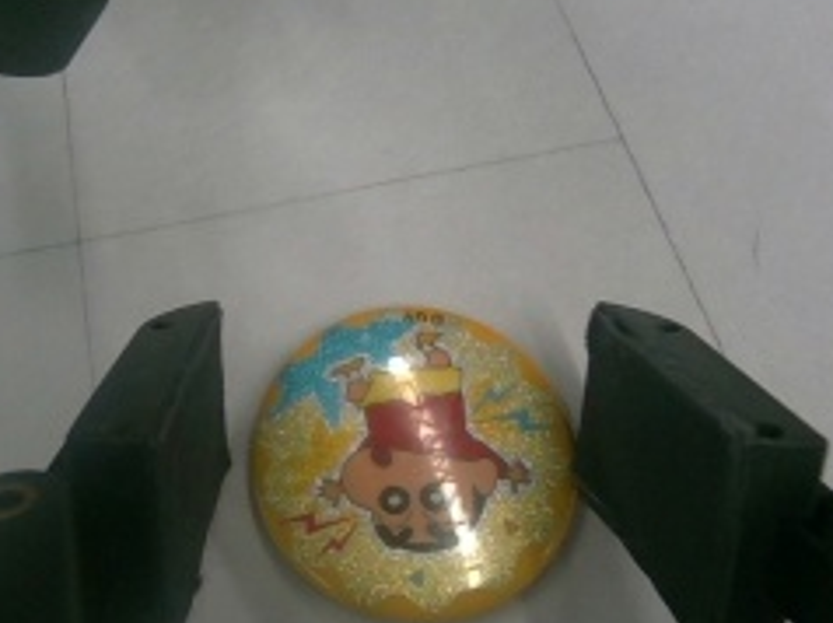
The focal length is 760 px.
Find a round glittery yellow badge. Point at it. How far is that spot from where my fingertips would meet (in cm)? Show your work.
Where the fingertips would meet: at (398, 365), depth: about 11.2 cm
Round glittery yellow badge: at (414, 495), depth: about 9.7 cm
Ahead = object depth - fingertip depth = 9.7 - 11.2 = -1.5 cm
Right of the fingertips: about 0.1 cm
Down from the fingertips: about 1.6 cm
Total distance = sqrt(ahead^2 + right^2 + down^2) = sqrt((-1.5)^2 + 0.1^2 + 1.6^2) = 2.2 cm
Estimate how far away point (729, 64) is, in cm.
13.5
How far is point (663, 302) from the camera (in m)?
0.116
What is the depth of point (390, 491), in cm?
9.7
